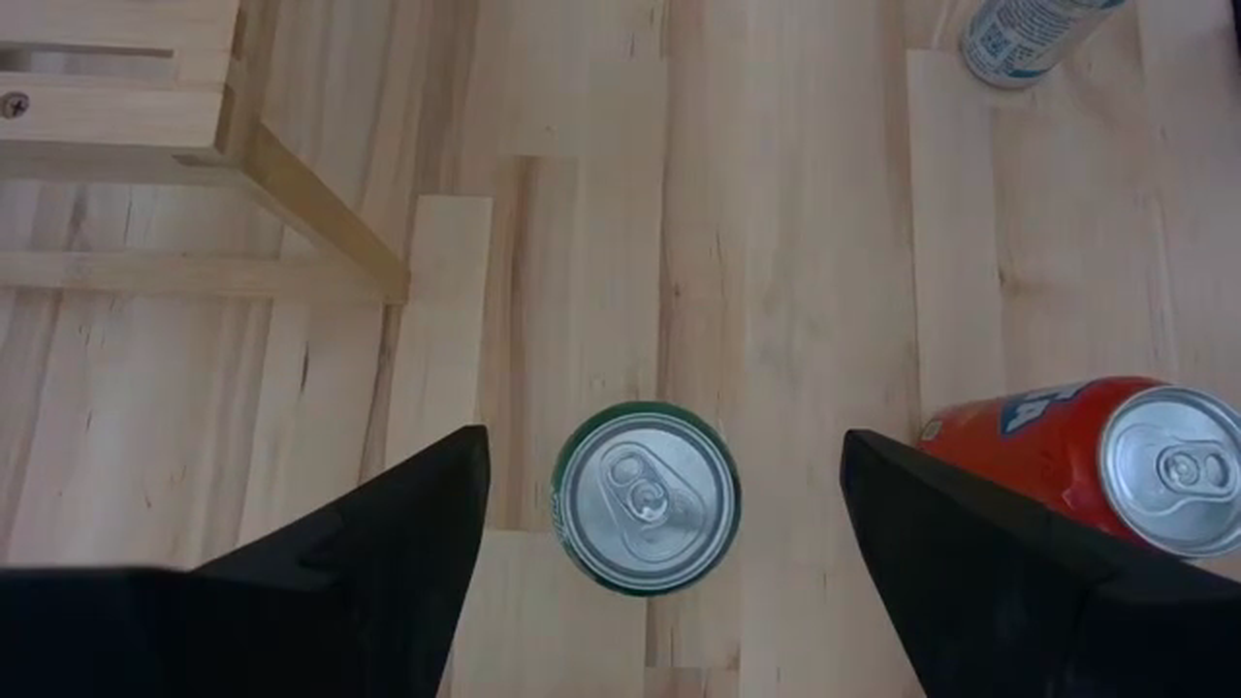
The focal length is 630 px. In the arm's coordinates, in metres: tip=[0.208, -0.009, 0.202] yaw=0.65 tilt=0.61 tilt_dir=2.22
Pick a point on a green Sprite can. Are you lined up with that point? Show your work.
Green Sprite can: pixel (644, 481)
Spot straight below the gripper: (660, 490)
Error right in the picture ≈ -0.005 m
Error up in the picture ≈ 0.003 m
Picture right, in the arm's axes = (cos(yaw), sin(yaw)) = (cos(0.65), sin(0.65)) = (0.796, 0.605)
Picture up, in the arm's axes = (-sin(yaw), cos(yaw)) = (-0.605, 0.796)
Move = error right · picture right + error up · picture up = -0.005 · (0.796, 0.605) + 0.003 · (-0.605, 0.796) = (-0.006, -0.001) m
Goal = tip + move = (0.208, -0.009) + (-0.006, -0.001) = (0.202, -0.010) m
Length of the move = √((-0.006)² + (-0.001)²) = 0.006 m
Lined up (within 0.02 m)? 0.006 < 0.02, so yes
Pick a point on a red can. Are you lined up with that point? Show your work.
Red can: pixel (1113, 446)
Spot straight below the gripper: (660, 490)
Error right in the picture ≈ 0.149 m
Error up in the picture ≈ 0.013 m
Picture right, in the arm's axes = (cos(yaw), sin(yaw)) = (cos(0.65), sin(0.65)) = (0.796, 0.605)
Picture up, in the arm's axes = (-sin(yaw), cos(yaw)) = (-0.605, 0.796)
Move = error right · picture right + error up · picture up = 0.149 · (0.796, 0.605) + 0.013 · (-0.605, 0.796) = (0.111, 0.100) m
Goal = tip + move = (0.208, -0.009) + (0.111, 0.100) = (0.319, 0.091) m
Length of the move = √(0.111² + 0.100²) = 0.149 m
Lined up (within 0.02 m)? 0.149 ≥ 0.02, so no
